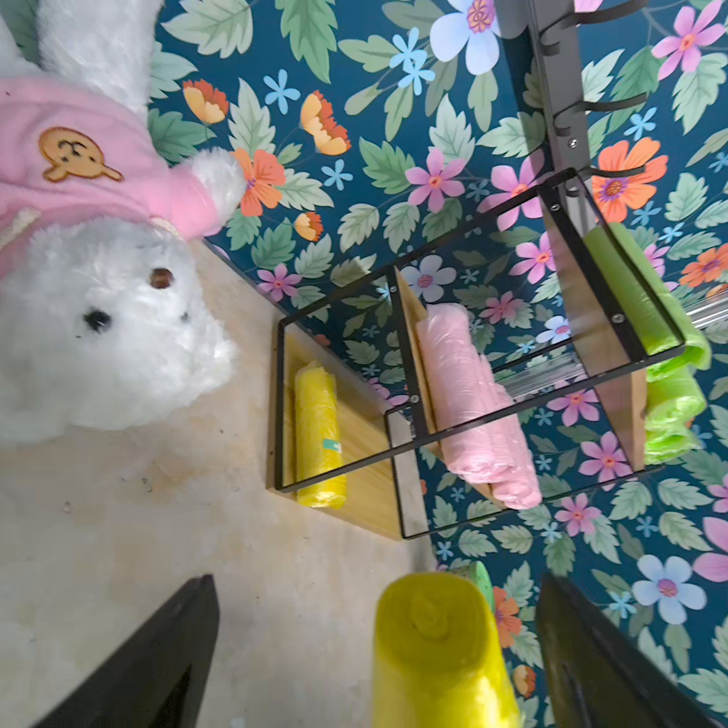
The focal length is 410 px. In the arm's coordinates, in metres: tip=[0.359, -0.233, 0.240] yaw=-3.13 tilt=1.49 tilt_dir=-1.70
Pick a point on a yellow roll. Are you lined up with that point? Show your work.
Yellow roll: pixel (317, 428)
Where the gripper would land, going straight down: left of the picture
Error right in the picture: about 0.149 m
Error up in the picture: about 0.269 m
Picture right, in the arm's axes = (cos(yaw), sin(yaw)) = (cos(-3.13), sin(-3.13)) = (-1.000, -0.012)
Picture up, in the arm's axes = (-sin(yaw), cos(yaw)) = (0.012, -1.000)
Move = error right * picture right + error up * picture up = 0.149 * (-1.000, -0.012) + 0.269 * (0.012, -1.000) = (-0.146, -0.271) m
Target = tip + move = (0.359, -0.233) + (-0.146, -0.271) = (0.213, -0.504) m
Length of the move = sqrt((-0.146)^2 + (-0.271)^2) = 0.308 m
Lined up (within 0.02 m)? 0.308 >= 0.02, so no
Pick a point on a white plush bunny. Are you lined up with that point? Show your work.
White plush bunny: pixel (22, 165)
Where the gripper would land, going straight down: left of the picture
Error right in the picture: about -0.139 m, ignoring height (the point only appears right of the landing spot because of the viewpoint)
Error up in the picture: about 0.192 m
Picture right, in the arm's axes = (cos(yaw), sin(yaw)) = (cos(-3.13), sin(-3.13)) = (-1.000, -0.012)
Picture up, in the arm's axes = (-sin(yaw), cos(yaw)) = (0.012, -1.000)
Move = error right * picture right + error up * picture up = -0.139 * (-1.000, -0.012) + 0.192 * (0.012, -1.000) = (0.141, -0.190) m
Target = tip + move = (0.359, -0.233) + (0.141, -0.190) = (0.500, -0.423) m
Length of the move = sqrt(0.141^2 + (-0.190)^2) = 0.237 m
Lined up (within 0.02 m)? 0.237 >= 0.02, so no
